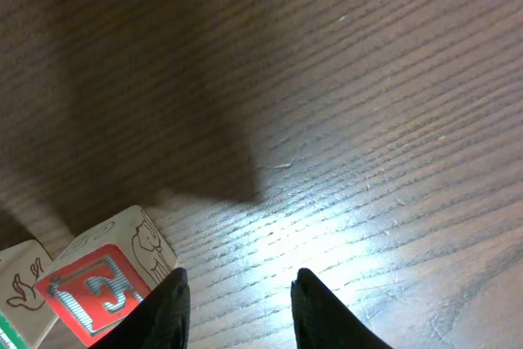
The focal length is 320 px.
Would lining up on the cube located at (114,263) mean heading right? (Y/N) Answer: N.
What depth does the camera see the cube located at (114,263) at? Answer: Roughly 94 mm.
